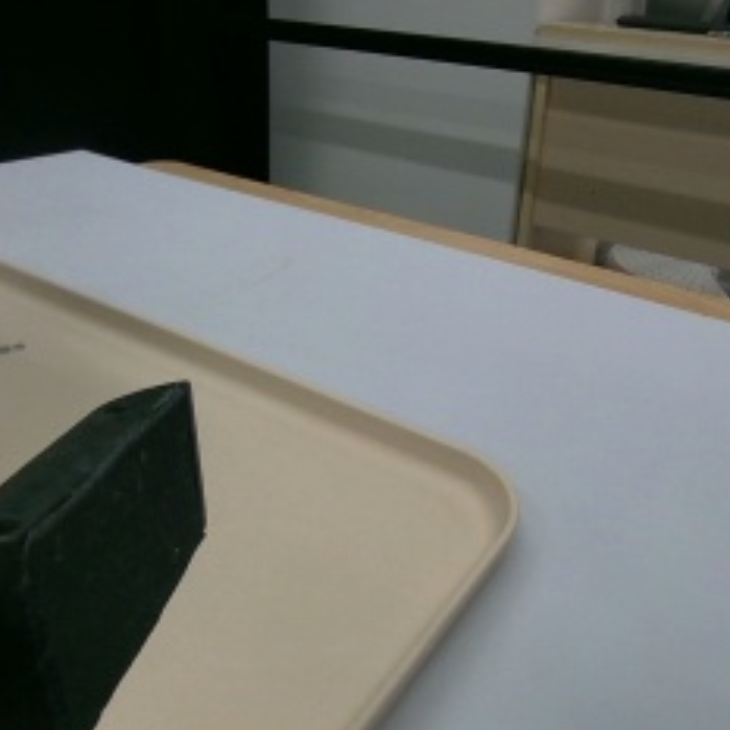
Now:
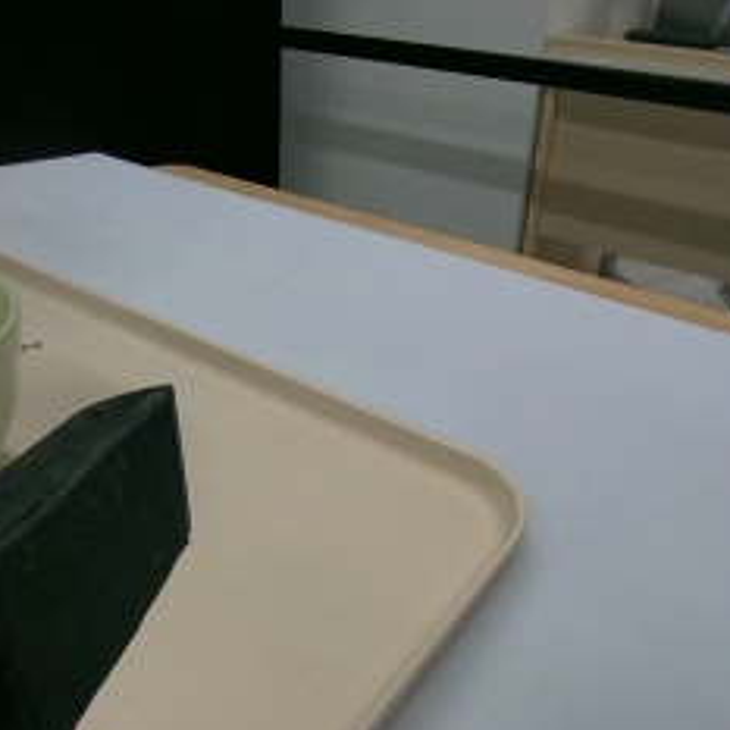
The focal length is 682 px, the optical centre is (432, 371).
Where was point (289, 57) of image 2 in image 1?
[277, 50]
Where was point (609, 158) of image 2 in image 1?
[602, 145]
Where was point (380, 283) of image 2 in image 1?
[370, 276]
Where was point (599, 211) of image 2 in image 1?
[594, 199]
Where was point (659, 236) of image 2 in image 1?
[654, 223]
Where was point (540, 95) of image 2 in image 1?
[531, 83]
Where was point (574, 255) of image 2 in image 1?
[570, 244]
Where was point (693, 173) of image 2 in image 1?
[688, 159]
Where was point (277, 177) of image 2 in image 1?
[267, 171]
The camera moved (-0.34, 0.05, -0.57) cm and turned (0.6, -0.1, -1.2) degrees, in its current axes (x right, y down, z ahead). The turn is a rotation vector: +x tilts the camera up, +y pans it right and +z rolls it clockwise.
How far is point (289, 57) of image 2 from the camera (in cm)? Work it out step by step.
Match in image 1: (277, 50)
Lens distortion: small
Corrected for the turn = (277, 50) rotated by (-0.6, 0.1, 1.2) degrees = (286, 56)
Parallax in x = 286 − 289 = -3 px, too small to triangulate
Depth by eye ≈ 166.4 cm
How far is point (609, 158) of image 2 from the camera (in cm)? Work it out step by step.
Match in image 1: (602, 145)
Lens distortion: small
Corrected for the turn = (602, 145) rotated by (-0.6, 0.1, 1.2) degrees = (607, 156)
Parallax in x = 607 − 609 = -2 px, too small to triangulate
Depth by eye ≈ 137.8 cm
